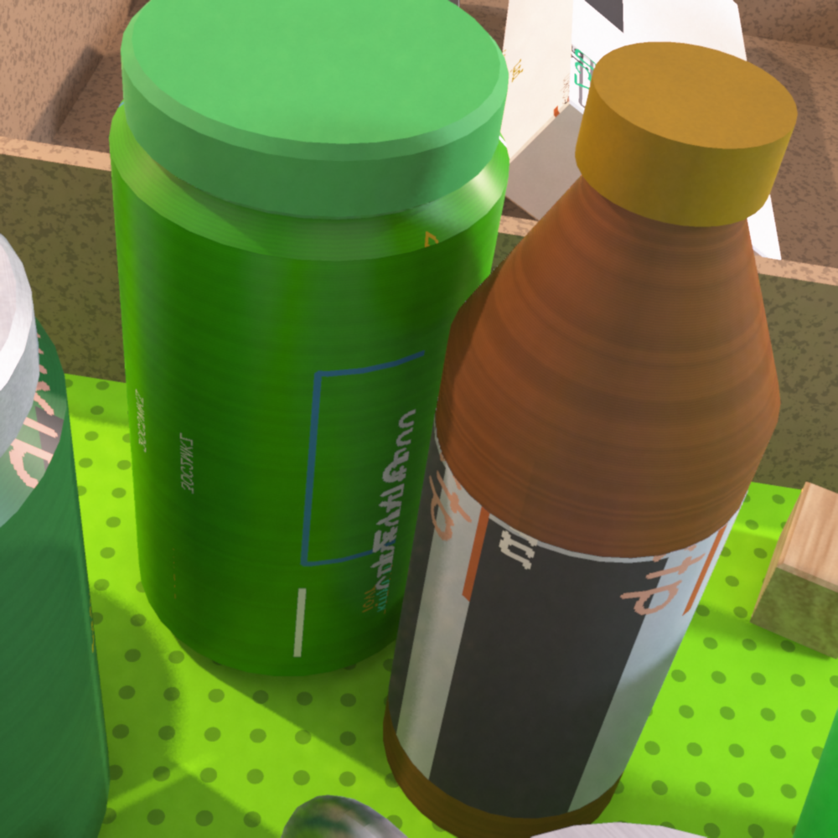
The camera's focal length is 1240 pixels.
nearer the camera, the spot at pixel x=782, y=648 or the bottle at pixel x=590, y=452	bottle at pixel x=590, y=452
distance the spot at pixel x=621, y=428 to the bottle at pixel x=590, y=452 (cm)	0.6
the spot at pixel x=59, y=428 distance from lens (cm)	19.1
nearer to lens (the spot at pixel x=788, y=435 / the jar at pixel x=294, y=304)	jar at pixel x=294, y=304
